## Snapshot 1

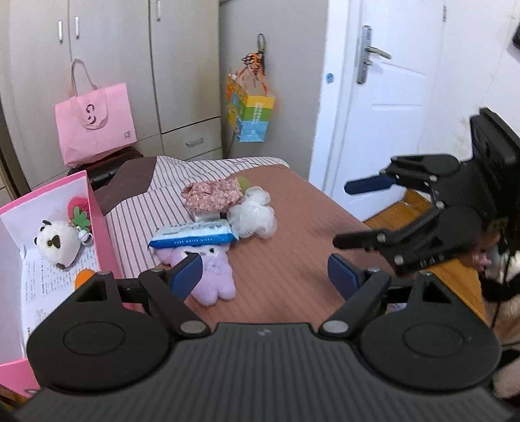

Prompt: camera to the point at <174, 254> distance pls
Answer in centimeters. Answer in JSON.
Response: {"result_cm": 29.2}

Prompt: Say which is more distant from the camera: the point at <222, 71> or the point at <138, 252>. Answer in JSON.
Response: {"result": "point at <222, 71>"}

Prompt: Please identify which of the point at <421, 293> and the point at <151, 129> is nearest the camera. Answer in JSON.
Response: {"result": "point at <421, 293>"}

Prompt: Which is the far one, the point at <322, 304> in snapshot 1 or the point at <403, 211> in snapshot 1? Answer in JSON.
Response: {"result": "point at <403, 211> in snapshot 1"}

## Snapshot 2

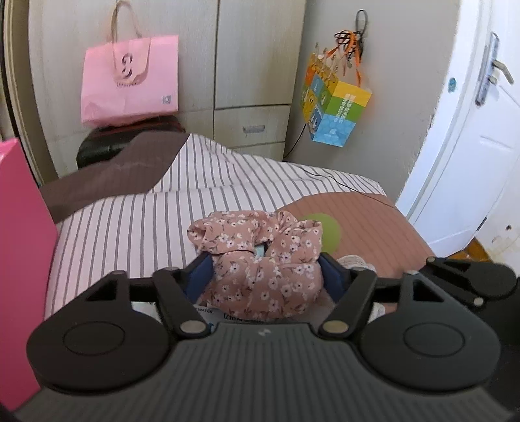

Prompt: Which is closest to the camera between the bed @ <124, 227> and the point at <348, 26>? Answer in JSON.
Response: {"result": "bed @ <124, 227>"}

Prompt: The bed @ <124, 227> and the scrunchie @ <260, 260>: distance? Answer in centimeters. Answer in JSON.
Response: {"result_cm": 15.3}

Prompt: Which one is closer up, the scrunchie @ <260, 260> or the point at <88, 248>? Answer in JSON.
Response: {"result": "scrunchie @ <260, 260>"}

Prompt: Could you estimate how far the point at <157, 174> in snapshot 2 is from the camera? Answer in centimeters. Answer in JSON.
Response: {"result_cm": 32.0}

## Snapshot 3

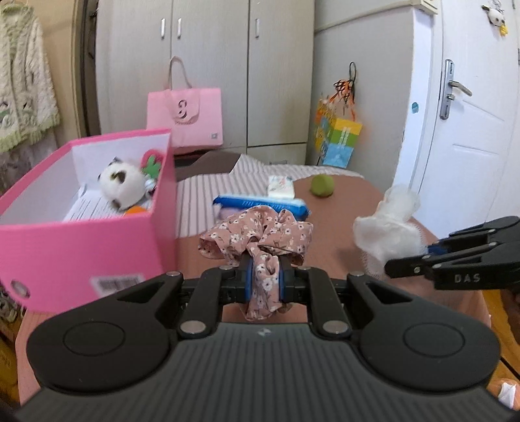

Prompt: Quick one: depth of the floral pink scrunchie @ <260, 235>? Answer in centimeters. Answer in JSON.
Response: {"result_cm": 15.5}

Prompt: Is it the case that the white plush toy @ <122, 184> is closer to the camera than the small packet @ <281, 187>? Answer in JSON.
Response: {"result": true}

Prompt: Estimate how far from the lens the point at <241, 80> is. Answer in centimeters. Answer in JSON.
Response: {"result_cm": 101.5}

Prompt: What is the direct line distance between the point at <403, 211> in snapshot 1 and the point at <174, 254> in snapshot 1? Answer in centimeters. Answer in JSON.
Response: {"result_cm": 160.9}

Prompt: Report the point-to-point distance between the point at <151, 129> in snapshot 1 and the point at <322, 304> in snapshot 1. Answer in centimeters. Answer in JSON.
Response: {"result_cm": 104.3}

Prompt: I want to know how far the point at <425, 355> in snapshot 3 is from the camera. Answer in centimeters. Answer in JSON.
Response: {"result_cm": 4.0}

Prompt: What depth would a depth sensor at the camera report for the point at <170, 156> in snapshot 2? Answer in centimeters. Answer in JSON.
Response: {"result_cm": 35.3}

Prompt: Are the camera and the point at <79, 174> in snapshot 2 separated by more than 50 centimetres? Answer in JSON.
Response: {"result": false}

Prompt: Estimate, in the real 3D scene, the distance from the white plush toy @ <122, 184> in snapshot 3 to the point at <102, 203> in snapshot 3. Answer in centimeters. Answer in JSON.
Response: {"result_cm": 9.2}

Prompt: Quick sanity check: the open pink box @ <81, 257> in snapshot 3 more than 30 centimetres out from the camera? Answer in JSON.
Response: {"result": false}

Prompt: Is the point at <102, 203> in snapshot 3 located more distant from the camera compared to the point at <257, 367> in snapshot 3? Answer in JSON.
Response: {"result": true}

